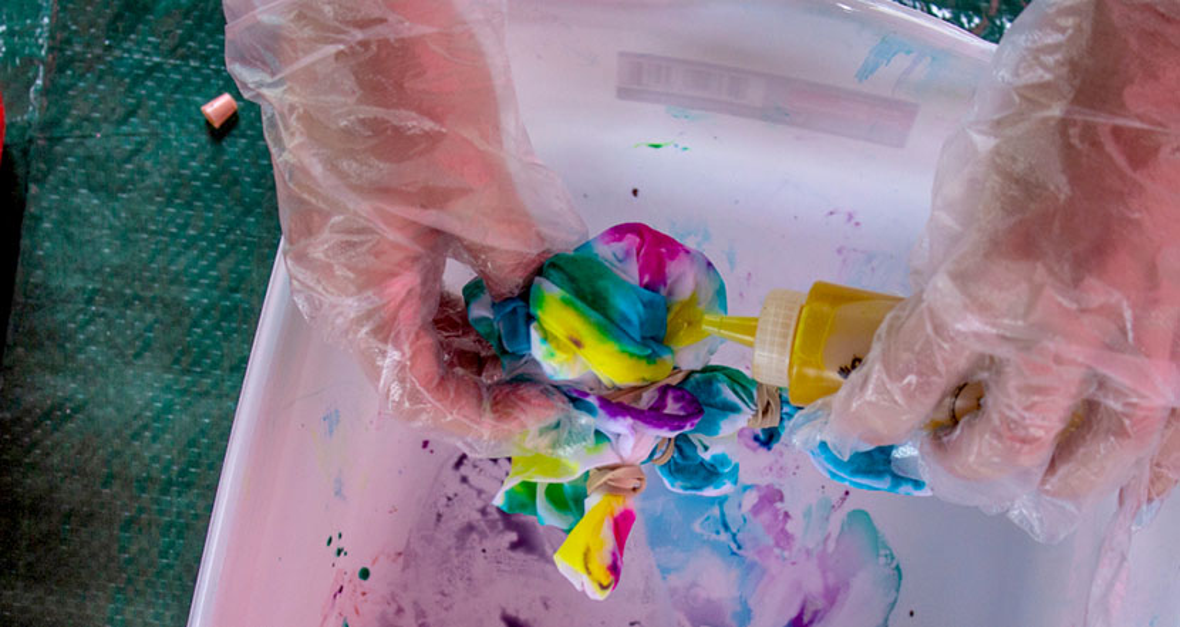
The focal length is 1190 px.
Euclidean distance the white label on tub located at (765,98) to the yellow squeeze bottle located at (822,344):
0.333 m
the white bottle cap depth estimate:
0.541 m
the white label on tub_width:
0.030 m
